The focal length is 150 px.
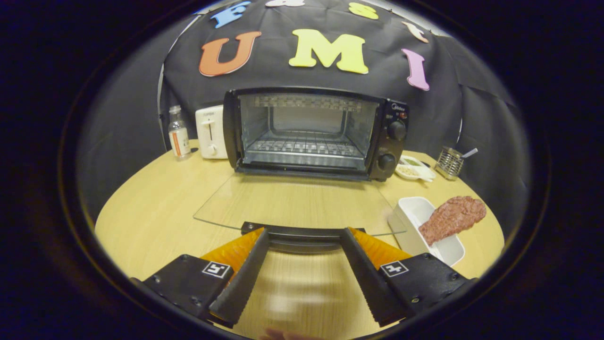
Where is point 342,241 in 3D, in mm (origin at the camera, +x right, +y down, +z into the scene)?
(38, 81, 139)

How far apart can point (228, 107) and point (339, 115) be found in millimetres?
324

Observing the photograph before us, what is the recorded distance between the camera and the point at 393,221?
19.4cm

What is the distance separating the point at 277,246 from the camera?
0.485ft

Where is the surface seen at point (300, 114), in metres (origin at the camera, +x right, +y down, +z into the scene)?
(-0.019, -0.207, 0.450)

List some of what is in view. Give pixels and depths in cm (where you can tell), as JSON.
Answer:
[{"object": "white rectangular dish", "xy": [415, 222]}, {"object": "wire holder", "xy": [448, 162]}, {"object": "black toaster oven", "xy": [314, 132], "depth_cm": 47.3}, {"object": "small bottle", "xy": [179, 132]}, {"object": "white toaster", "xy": [210, 132], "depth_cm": 32.8}, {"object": "small white dish", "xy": [412, 169], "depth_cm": 36.7}]

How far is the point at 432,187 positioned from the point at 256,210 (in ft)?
1.462

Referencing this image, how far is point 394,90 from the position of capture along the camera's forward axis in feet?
1.738

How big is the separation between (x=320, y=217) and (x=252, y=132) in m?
0.260

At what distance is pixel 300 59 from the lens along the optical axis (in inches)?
18.72

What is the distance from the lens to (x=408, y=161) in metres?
0.417

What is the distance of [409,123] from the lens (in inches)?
24.10

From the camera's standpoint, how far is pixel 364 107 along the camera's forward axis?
11.34 inches

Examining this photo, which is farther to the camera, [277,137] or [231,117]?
[277,137]

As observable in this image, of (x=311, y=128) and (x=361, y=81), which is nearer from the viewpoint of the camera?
(x=311, y=128)

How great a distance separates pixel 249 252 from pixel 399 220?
0.195 meters

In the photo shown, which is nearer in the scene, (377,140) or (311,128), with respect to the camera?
(377,140)

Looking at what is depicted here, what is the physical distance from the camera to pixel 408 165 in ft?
1.264
